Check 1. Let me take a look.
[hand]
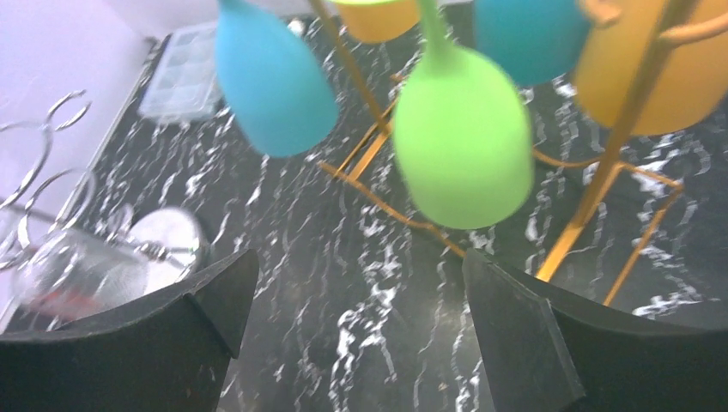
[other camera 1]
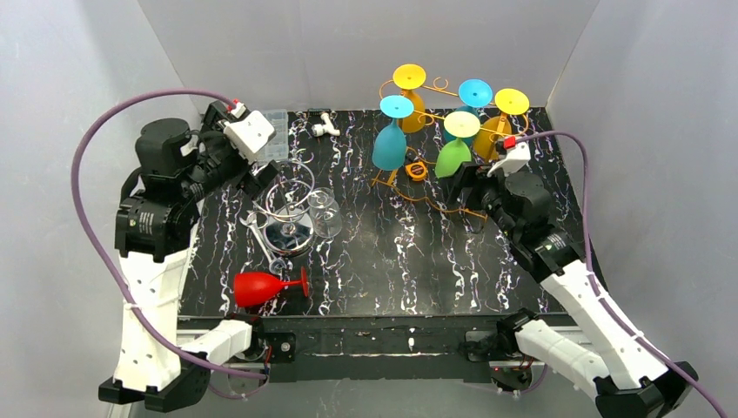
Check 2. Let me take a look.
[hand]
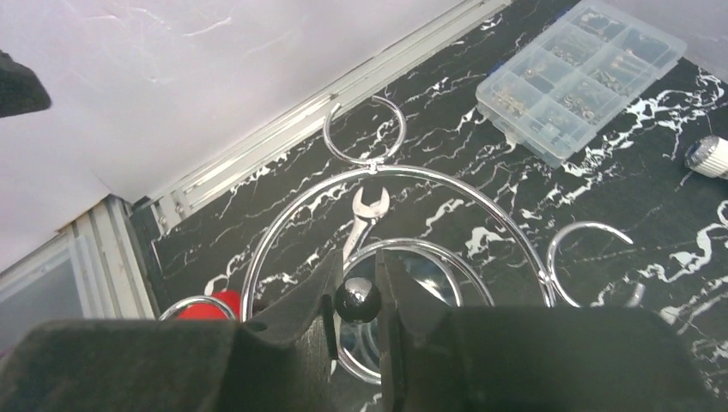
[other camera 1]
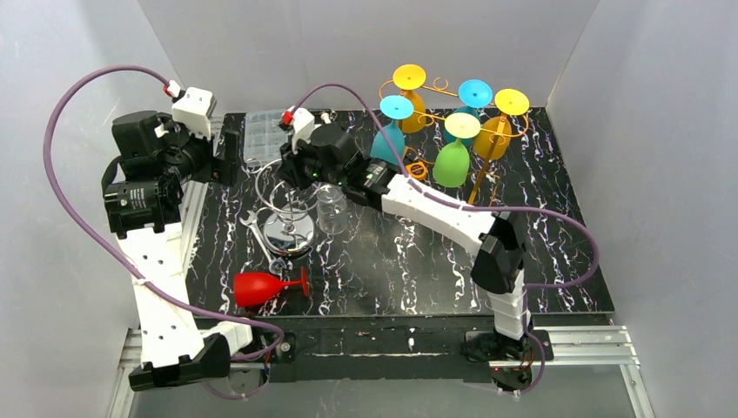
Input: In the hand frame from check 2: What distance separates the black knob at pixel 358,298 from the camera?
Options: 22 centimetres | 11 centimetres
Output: 11 centimetres
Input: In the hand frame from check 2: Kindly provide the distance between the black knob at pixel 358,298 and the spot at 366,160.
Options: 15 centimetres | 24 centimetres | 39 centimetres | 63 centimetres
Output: 39 centimetres
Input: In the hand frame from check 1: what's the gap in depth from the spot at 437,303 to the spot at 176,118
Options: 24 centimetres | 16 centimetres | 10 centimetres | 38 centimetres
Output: 24 centimetres
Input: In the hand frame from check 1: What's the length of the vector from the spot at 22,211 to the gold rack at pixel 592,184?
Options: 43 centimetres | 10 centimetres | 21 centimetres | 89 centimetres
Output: 89 centimetres
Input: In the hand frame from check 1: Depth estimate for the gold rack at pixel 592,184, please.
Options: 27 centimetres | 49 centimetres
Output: 27 centimetres
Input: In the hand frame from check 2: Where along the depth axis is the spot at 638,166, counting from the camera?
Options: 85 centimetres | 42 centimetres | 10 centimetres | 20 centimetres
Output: 42 centimetres
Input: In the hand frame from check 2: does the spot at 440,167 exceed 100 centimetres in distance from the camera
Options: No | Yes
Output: No
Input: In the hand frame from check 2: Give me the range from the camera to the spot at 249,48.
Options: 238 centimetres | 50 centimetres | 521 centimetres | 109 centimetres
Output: 50 centimetres
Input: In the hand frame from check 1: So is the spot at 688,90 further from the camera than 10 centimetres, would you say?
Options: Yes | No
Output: Yes
